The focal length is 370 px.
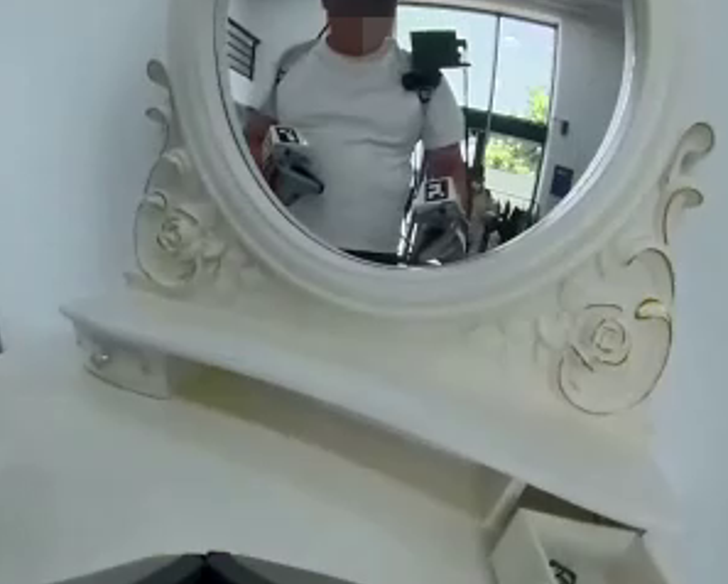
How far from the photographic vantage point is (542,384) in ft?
1.339

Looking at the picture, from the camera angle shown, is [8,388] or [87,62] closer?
[8,388]

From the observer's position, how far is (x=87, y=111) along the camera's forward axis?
0.507 m

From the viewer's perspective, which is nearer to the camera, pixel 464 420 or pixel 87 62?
pixel 464 420

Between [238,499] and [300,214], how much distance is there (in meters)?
0.327

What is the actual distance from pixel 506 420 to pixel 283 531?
0.249m

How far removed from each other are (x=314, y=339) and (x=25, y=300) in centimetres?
75.5

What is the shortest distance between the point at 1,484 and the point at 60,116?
64.6cm

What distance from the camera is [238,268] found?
1.489 ft

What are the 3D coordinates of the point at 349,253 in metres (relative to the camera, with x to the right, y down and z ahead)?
(-0.016, -0.044, 0.448)

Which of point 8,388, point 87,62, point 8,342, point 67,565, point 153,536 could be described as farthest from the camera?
point 8,342

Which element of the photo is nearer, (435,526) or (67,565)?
(67,565)

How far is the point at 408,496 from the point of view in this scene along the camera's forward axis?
358mm

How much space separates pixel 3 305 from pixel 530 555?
115.2 cm

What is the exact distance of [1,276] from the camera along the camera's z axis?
2.122 feet

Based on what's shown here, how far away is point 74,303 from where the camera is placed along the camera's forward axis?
1.336 ft

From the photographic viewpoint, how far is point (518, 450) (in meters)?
0.336

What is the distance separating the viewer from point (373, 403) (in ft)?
1.148

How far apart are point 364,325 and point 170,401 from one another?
0.828 feet

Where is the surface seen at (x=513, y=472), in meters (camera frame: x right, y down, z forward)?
(0.136, 0.144, 0.307)

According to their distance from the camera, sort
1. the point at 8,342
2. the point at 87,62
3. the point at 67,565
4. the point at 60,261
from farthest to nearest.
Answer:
the point at 8,342
the point at 60,261
the point at 87,62
the point at 67,565

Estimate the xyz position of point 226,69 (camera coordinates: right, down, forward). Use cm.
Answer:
(-14.6, -28.4, 43.0)

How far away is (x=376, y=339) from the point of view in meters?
0.434
